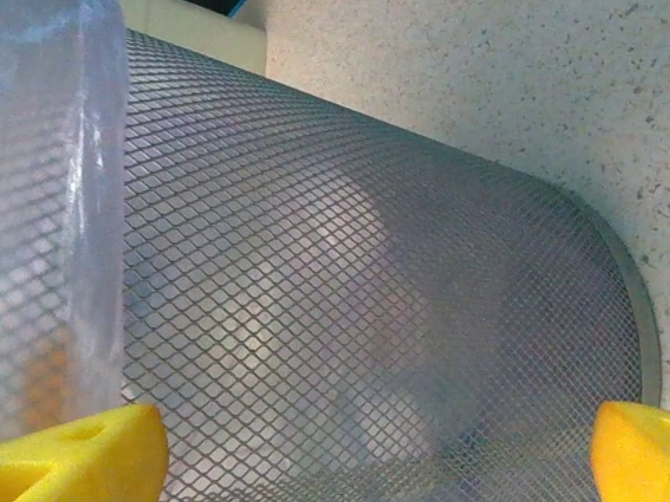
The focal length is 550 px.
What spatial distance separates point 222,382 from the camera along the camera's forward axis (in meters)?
0.134

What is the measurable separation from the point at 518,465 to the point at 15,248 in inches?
6.59

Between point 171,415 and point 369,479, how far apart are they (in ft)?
0.202

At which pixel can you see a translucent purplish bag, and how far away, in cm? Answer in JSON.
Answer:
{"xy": [7, 142], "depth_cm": 11.0}

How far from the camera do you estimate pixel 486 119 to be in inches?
13.59

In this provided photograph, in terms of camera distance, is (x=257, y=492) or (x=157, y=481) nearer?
(x=157, y=481)

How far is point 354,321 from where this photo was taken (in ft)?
0.519

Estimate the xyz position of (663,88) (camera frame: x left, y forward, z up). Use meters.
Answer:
(-0.156, 0.244, 0.077)

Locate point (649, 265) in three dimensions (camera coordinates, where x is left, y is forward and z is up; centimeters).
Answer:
(-14.7, 24.3, -0.7)

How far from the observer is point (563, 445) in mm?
200

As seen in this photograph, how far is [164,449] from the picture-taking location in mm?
97

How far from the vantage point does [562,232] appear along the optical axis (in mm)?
236

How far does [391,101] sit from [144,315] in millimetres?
355

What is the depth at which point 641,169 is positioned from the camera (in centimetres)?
25.0

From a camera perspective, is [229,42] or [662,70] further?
[229,42]

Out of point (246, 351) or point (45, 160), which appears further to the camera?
point (246, 351)

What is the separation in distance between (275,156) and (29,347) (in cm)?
8.8

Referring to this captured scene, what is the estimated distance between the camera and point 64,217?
0.362 feet
